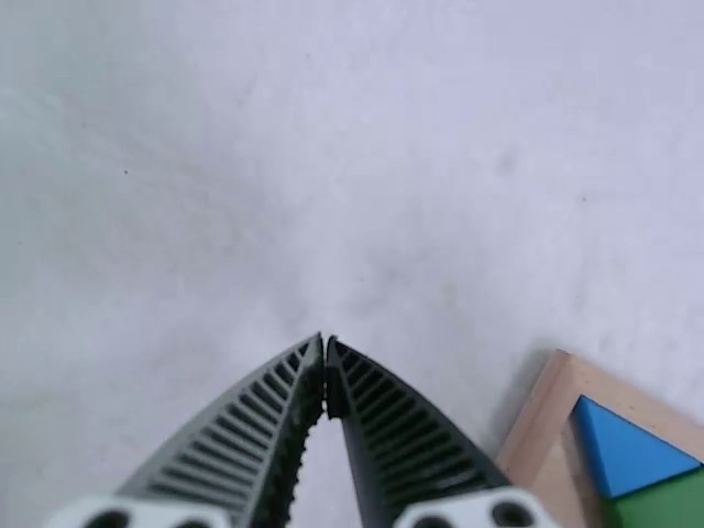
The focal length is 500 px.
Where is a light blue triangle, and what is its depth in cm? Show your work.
Location: (629, 459)
Opposite edges: (603, 495), (641, 429)
Apparent size = √((641 - 603)² + (495 - 429)²) = 76 px
Physical size ≈ 2.3 cm
Depth = focal length × physical size / apparent size = 500 × 2.3 / 76 = 15.1 cm
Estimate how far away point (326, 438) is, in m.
0.152
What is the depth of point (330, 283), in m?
0.153
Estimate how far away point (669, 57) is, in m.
0.168
